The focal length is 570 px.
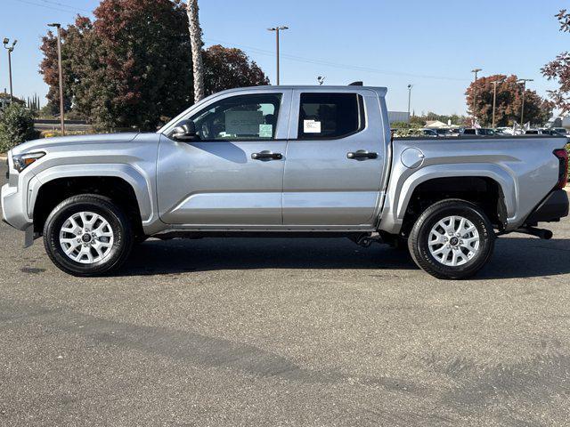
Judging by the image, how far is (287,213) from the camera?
5.85 metres

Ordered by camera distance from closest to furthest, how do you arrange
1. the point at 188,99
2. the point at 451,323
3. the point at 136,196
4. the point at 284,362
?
the point at 284,362
the point at 451,323
the point at 136,196
the point at 188,99

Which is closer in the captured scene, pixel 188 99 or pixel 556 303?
pixel 556 303

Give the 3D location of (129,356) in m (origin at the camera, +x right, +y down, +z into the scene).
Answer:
(-1.07, 0.98, 3.91)

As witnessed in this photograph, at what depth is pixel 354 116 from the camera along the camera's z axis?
235 inches

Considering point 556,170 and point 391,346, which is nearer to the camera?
point 391,346

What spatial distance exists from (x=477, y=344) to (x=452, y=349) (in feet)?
0.74

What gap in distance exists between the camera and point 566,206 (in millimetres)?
5934

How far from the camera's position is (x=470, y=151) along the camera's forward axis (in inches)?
228

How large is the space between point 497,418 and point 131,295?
3.42 m

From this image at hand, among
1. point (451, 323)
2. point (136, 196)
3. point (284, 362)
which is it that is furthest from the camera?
point (136, 196)

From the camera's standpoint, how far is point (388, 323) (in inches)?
181

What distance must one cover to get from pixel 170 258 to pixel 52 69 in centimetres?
3845

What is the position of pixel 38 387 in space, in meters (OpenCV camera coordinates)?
(-1.49, 1.05, 3.43)

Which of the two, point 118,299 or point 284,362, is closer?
point 284,362

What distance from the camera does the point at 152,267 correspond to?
6.45 metres

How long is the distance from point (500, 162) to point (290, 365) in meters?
3.34

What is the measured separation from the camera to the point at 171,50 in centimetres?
3375

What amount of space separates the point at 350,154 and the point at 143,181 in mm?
2116

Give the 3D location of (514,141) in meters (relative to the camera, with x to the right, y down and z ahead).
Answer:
(2.36, -0.74, 5.85)

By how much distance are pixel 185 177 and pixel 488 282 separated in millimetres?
3302

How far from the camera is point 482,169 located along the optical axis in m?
5.78

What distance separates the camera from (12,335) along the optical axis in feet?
14.0
